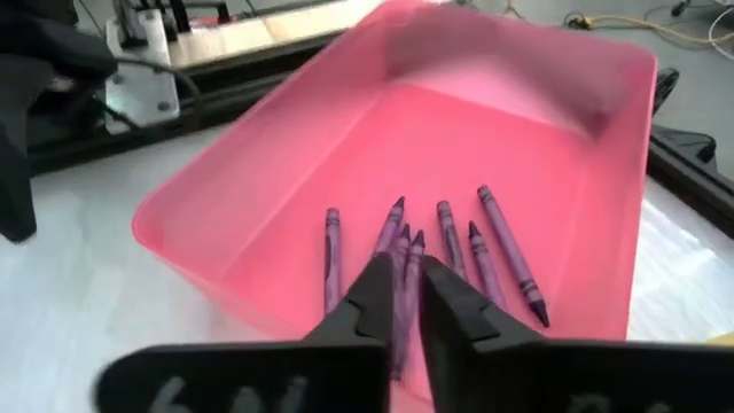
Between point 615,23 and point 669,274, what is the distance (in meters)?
2.59

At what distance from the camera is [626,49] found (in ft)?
0.76

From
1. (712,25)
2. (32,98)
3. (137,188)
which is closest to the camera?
(32,98)

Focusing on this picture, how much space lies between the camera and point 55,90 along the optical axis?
20.0 centimetres

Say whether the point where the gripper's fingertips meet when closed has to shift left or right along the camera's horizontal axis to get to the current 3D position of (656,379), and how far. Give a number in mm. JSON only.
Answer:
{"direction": "right", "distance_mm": 18}

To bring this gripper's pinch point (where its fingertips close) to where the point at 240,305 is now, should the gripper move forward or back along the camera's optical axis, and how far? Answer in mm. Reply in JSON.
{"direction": "forward", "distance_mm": 83}

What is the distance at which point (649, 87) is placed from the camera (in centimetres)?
21.1

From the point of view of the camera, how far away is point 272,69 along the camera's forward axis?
0.33 m

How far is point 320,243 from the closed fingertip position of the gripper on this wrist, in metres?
0.12

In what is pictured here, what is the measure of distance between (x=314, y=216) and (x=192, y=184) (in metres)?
0.08

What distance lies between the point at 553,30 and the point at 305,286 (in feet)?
0.77

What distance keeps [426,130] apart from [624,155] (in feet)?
0.44

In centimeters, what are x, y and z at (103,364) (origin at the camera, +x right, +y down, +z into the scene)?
(-13.6, 8.0, 18.7)

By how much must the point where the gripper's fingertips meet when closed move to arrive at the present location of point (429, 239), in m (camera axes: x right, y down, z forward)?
(0.025, 0.000, 0.116)

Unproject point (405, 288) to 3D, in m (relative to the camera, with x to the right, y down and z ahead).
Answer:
(0.019, 0.045, 0.207)

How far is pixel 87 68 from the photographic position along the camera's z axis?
20.1 centimetres

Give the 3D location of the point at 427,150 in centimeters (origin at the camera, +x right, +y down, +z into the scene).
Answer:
(4.2, -4.2, 27.5)

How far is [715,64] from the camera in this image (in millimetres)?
1850

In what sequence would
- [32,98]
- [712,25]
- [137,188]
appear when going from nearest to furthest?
1. [32,98]
2. [137,188]
3. [712,25]

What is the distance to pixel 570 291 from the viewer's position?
0.20 m

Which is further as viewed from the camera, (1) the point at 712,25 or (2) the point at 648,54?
(1) the point at 712,25

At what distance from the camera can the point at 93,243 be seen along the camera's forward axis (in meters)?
0.24

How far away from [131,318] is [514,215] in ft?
0.76

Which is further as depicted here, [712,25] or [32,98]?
[712,25]

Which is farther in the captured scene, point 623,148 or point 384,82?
point 384,82

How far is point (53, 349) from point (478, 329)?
234 millimetres

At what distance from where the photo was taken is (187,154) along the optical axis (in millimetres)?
291
